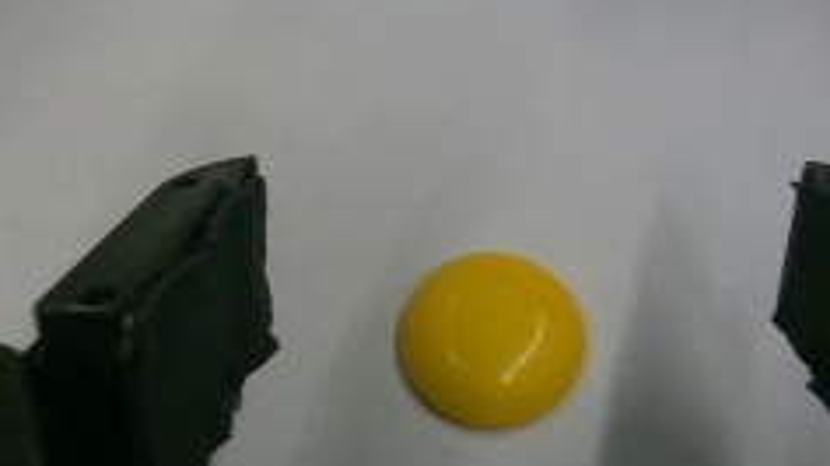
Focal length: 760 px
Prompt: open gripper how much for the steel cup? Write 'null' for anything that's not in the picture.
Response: null

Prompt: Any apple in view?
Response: no

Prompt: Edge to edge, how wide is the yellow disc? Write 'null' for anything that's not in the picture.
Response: 3.0 centimetres

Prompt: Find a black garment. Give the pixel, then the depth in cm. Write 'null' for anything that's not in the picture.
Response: null

